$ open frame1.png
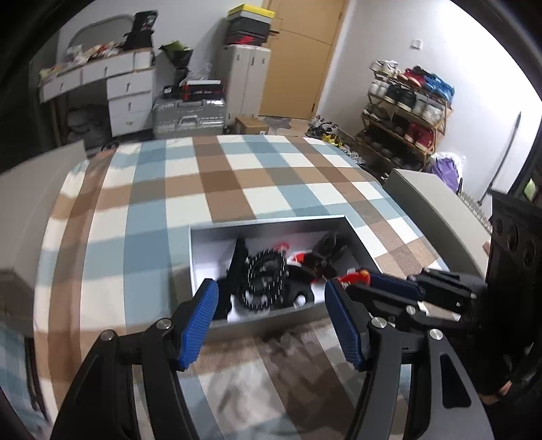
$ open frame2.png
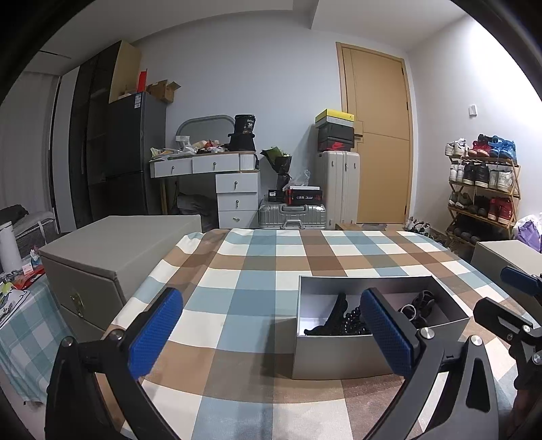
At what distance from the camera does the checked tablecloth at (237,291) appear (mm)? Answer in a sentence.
Its depth is about 308 mm.
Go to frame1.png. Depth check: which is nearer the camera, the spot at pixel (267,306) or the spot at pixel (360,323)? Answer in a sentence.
The spot at pixel (360,323) is nearer.
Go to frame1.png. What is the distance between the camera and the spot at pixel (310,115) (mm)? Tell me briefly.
About 2177 mm from the camera.
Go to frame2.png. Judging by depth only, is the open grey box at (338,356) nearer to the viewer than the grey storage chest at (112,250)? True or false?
True
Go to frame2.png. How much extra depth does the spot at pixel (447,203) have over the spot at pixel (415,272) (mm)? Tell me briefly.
1148 mm behind.
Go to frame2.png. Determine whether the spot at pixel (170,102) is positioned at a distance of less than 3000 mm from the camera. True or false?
True
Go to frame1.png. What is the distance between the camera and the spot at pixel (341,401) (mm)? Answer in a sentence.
I'd estimate 149 mm.
